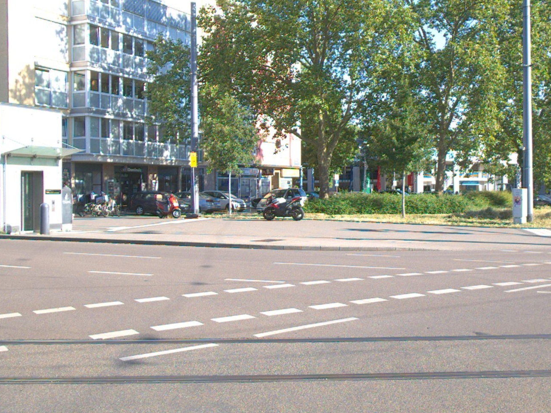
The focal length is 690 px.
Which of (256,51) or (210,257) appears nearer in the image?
(210,257)

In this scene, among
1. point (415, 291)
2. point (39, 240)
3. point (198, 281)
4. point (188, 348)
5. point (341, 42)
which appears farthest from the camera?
point (341, 42)

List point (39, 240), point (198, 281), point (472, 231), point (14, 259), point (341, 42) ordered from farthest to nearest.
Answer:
point (341, 42)
point (472, 231)
point (39, 240)
point (14, 259)
point (198, 281)

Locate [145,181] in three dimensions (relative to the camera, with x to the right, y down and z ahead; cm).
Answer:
(-921, -170, 5017)

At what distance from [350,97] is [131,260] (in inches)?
1233

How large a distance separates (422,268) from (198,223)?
55.9 ft

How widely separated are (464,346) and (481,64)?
32.2 m

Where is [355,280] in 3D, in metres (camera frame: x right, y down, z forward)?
(1.28, 1.14, 11.02)

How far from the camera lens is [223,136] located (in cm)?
3482

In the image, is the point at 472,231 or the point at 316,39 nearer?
the point at 472,231

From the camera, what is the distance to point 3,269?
13.6 metres

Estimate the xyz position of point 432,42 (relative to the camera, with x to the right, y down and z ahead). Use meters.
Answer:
(10.96, -10.92, 47.26)

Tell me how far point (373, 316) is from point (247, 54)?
108 ft

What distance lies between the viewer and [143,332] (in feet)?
24.9

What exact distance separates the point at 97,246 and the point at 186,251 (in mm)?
3218

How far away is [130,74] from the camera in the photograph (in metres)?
46.7

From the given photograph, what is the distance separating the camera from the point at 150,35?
4822cm

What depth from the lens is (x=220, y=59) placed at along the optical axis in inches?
1612

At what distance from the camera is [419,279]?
11.0m

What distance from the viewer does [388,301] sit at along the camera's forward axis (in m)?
9.14

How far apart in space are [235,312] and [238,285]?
7.08ft

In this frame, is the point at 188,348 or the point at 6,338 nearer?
the point at 188,348

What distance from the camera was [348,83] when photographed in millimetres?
46631
